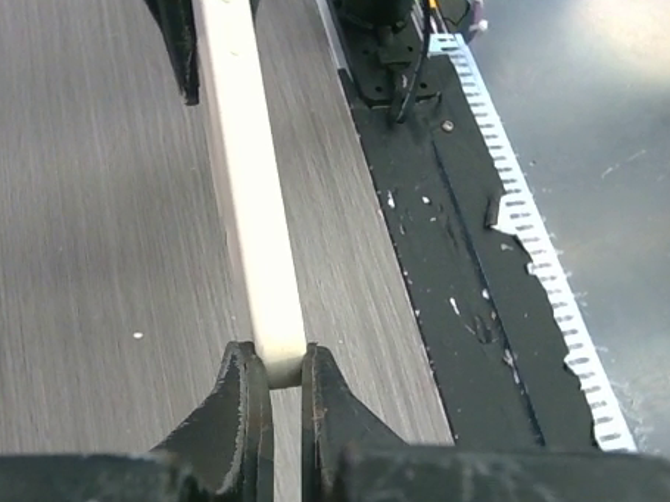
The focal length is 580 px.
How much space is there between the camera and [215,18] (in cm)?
14.1

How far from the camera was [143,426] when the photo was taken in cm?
34.2

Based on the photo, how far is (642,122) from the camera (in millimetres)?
541

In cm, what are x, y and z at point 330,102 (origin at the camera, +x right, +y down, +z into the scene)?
(-0.4, -12.1, 48.2)

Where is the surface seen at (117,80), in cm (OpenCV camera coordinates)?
(-17.0, -13.3, 44.9)

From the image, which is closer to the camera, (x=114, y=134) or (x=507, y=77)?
(x=114, y=134)

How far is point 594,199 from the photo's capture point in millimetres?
490

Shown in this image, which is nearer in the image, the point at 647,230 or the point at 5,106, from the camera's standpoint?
the point at 5,106

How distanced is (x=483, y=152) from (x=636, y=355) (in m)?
0.195

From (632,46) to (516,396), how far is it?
0.383m

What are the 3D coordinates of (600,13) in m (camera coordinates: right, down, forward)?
(0.259, -0.231, 0.596)

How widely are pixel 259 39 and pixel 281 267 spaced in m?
0.412

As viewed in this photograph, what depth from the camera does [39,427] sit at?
32.8 cm

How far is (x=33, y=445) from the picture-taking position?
324mm

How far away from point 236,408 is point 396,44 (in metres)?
0.461

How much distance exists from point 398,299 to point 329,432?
332mm

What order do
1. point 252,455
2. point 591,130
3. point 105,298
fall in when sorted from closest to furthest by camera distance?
point 252,455
point 105,298
point 591,130

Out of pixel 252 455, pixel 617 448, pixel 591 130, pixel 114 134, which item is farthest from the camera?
pixel 591 130

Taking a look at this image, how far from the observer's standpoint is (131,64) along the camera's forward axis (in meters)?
0.459

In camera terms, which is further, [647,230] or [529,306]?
[647,230]

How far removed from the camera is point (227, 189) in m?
0.138

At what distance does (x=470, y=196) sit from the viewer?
0.465 m

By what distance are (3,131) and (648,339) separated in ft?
1.640
